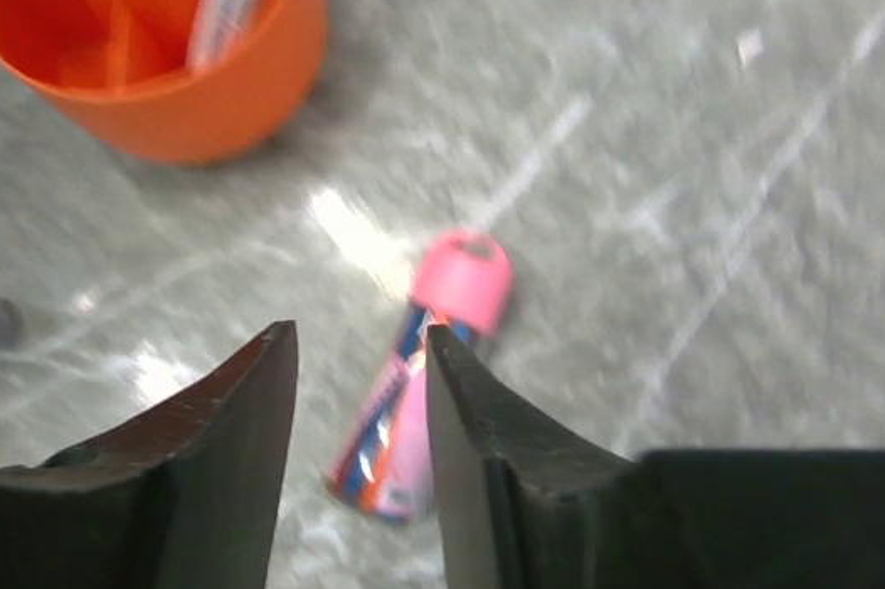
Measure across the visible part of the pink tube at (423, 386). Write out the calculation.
Actual size ≈ 13.7 cm
Edge pixels: (368, 514), (487, 238)
Apparent size = √((487 - 368)² + (514 - 238)²) = 301 px
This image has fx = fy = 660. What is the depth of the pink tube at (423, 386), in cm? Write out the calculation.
Depth = focal length · actual size / apparent size = 660 · 13.7 / 301 = 30.0 cm
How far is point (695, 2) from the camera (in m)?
0.348
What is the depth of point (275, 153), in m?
0.356
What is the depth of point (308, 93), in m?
0.360
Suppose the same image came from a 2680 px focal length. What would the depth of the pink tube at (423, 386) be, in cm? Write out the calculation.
Depth = focal length · actual size / apparent size = 2680 · 13.7 / 301 = 122.0 cm
